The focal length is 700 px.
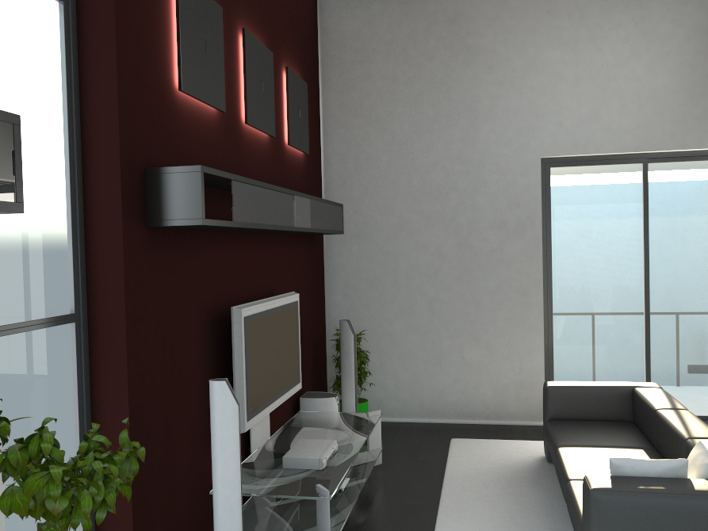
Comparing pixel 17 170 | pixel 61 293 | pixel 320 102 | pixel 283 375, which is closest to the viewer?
pixel 17 170

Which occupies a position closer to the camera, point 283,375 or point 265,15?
point 283,375

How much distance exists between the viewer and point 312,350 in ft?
22.8

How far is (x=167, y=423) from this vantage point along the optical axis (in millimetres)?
3761

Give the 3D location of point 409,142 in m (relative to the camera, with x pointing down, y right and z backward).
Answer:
(-1.28, 0.57, -7.30)

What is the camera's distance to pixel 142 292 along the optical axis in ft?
11.5

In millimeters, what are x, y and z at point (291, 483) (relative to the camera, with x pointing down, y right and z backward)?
(1322, -379, -4244)

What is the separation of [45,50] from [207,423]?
2.31 m

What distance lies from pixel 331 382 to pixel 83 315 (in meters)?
4.44

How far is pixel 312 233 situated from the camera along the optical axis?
6253mm

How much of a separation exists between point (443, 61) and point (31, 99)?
16.4 ft

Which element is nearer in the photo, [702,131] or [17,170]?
[17,170]

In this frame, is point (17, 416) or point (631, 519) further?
point (631, 519)

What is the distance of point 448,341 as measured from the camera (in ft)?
23.9

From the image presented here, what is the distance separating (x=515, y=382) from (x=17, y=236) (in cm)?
541

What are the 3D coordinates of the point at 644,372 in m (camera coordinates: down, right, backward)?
(1.06, 2.89, -7.05)

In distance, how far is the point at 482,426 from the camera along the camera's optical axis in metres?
7.13

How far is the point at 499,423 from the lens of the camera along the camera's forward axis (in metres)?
7.20

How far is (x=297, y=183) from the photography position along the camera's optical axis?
6509mm

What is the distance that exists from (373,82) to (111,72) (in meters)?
4.38

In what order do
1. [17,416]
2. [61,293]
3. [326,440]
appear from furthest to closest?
[326,440] > [61,293] > [17,416]

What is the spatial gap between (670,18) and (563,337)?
10.7ft

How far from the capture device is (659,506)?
131 inches
